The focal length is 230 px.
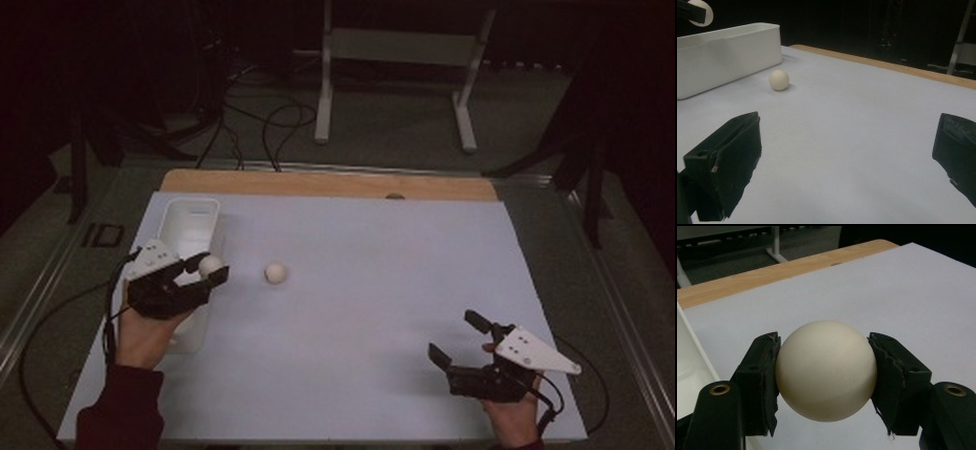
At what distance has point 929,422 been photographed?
0.074m

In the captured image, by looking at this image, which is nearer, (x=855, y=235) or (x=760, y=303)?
(x=760, y=303)

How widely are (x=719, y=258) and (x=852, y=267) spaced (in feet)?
5.475

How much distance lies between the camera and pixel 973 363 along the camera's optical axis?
334 millimetres

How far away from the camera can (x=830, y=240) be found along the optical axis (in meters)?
2.313

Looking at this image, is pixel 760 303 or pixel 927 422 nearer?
pixel 927 422

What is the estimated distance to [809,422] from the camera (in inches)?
9.01

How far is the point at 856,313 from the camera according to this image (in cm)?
38.2

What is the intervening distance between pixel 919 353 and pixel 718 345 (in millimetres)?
274

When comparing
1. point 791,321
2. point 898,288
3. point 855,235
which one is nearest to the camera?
point 791,321

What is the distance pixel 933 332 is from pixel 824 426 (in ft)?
0.784

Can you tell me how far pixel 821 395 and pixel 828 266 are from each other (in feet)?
1.624

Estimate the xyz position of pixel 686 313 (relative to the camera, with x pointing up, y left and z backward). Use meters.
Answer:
(0.037, 0.209, -0.323)

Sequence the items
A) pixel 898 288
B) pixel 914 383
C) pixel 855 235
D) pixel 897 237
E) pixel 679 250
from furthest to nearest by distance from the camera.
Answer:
pixel 679 250 > pixel 855 235 > pixel 897 237 > pixel 898 288 > pixel 914 383

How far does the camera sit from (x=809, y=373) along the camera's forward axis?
0.263 feet

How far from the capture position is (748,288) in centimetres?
43.0

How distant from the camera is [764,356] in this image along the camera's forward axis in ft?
0.267

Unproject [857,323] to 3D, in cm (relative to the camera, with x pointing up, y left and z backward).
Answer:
(2.3, -4.7, -36.5)

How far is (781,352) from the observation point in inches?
3.46

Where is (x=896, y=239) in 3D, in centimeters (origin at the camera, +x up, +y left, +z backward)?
(50.5, -35.3, -122.1)

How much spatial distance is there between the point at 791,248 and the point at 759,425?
2.188 m

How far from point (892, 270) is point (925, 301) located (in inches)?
4.57

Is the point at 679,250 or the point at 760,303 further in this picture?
the point at 679,250
